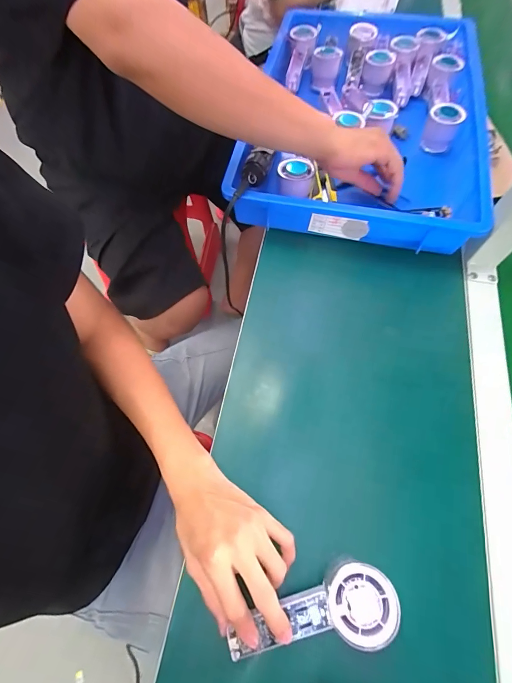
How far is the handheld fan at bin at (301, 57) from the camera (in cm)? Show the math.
Opposite edges: (306, 24), (291, 91)
Real size: about 14.2 cm
Size in pixels = sqrt((306 - 291)^2 + (91 - 24)^2) = 69 px
Focal length: about 340 px
Depth = focal length * real size / size in pixels = 340 * 14.2 / 69 = 70.0 cm
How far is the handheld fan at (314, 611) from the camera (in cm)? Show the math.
Opposite edges: (227, 635), (399, 624)
Real size: about 14.9 cm
Size in pixels = sqrt((399 - 227)^2 + (635 - 624)^2) = 172 px
Depth = focal length * real size / size in pixels = 340 * 14.9 / 172 = 29.5 cm
